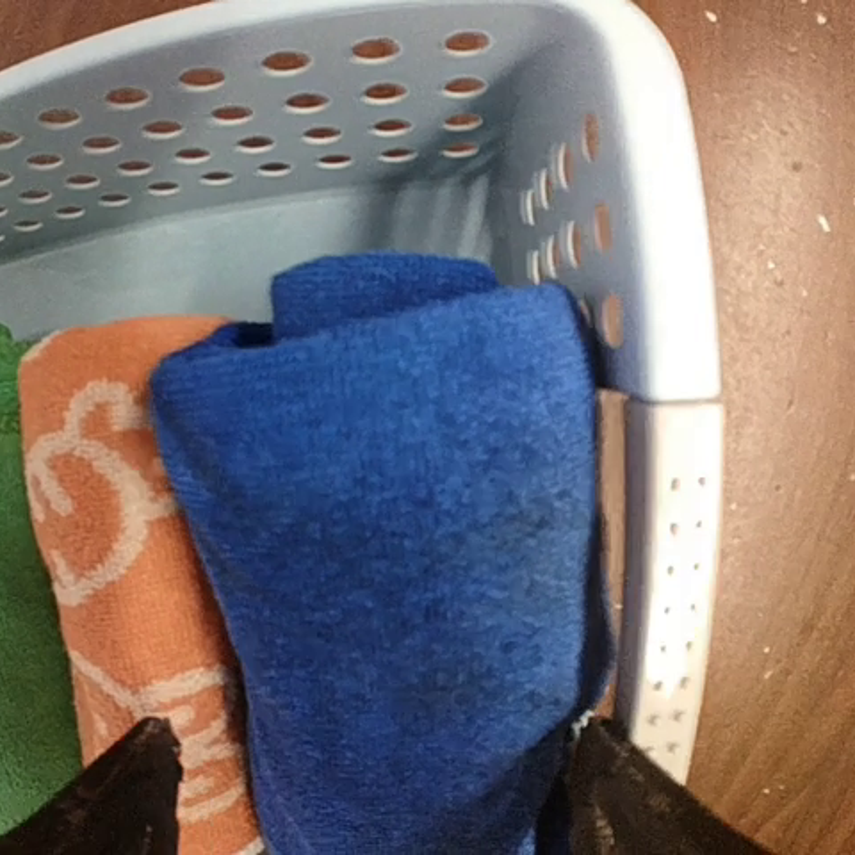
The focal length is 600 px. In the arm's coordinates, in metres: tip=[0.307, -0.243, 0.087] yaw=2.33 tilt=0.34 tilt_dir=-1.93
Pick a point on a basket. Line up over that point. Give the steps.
Basket: pixel (228, 107)
Spot straight below the gripper: (374, 756)
Error right in the image ≈ -0.031 m
Error up in the image ≈ 0.114 m
Image right, in the arm's axes = (cos(yaw), sin(yaw)) = (cos(2.33), sin(2.33)) = (-0.688, 0.725)
Image up, in the arm's axes = (-sin(yaw), cos(yaw)) = (-0.725, -0.688)
Move = error right × image right + error up × image up = -0.031 × (-0.688, 0.725) + 0.114 × (-0.725, -0.688) = (-0.061, -0.101) m
New position = tip + move = (0.307, -0.243) + (-0.061, -0.101) = (0.246, -0.344) m
Distance to move = √((-0.061)² + (-0.101)²) = 0.118 m
Lined up to begin with (within 0.02 m)? 0.118 ≥ 0.02, so no
